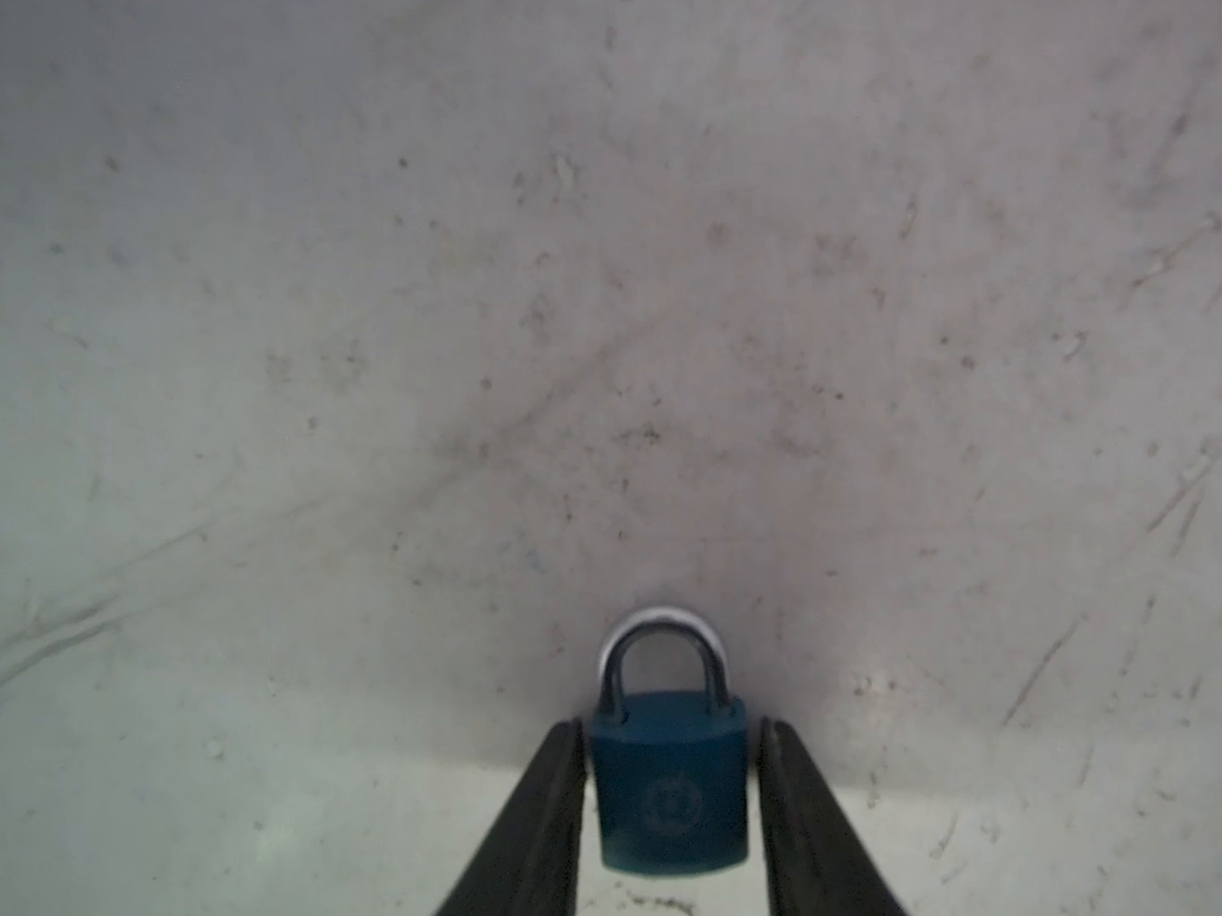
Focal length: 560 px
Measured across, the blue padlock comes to 25 millimeters.
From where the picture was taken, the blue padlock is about 87 millimeters away.
